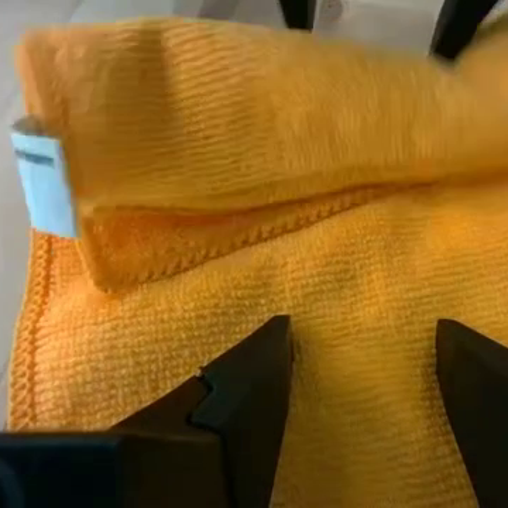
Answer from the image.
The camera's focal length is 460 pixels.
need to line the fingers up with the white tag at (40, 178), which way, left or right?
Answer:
left
